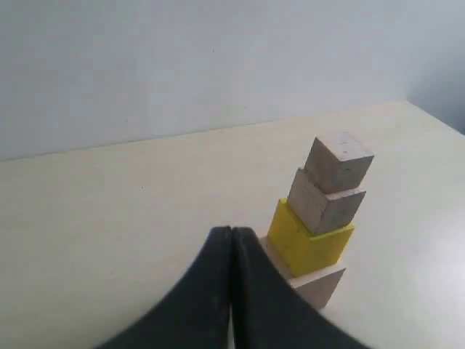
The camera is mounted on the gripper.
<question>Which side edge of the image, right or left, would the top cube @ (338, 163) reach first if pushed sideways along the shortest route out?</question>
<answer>right</answer>
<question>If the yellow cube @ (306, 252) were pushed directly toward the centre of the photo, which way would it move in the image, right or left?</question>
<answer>left</answer>
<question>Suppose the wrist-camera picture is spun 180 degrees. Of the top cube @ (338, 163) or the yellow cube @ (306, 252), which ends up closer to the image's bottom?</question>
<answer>the top cube</answer>
